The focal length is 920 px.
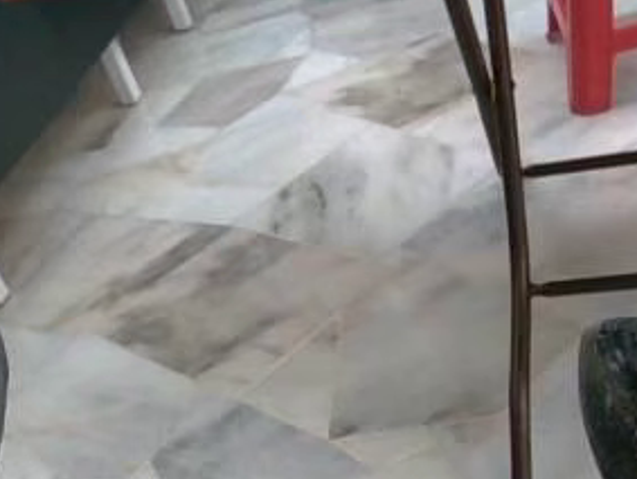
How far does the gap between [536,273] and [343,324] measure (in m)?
0.274

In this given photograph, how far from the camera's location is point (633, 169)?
1403 mm

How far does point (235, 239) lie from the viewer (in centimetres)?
155.2

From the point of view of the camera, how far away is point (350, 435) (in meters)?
1.143

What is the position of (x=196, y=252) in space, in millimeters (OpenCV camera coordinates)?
(-212, 25, 1554)

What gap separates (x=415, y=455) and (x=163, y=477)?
0.331m

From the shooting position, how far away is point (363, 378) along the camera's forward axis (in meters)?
1.215

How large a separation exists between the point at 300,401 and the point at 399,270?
0.271 metres

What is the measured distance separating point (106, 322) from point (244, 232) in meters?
0.278

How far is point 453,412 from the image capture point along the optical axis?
3.703 ft

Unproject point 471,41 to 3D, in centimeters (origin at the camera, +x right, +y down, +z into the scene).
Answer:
(15.3, -20.1, 96.4)

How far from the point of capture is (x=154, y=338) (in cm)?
140.4

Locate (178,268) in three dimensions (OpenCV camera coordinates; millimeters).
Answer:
(-240, 51, 1534)

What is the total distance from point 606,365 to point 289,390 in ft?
3.791

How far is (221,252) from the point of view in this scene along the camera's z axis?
1533 millimetres

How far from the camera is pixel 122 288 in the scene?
5.024 feet

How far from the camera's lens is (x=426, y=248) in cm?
139.1
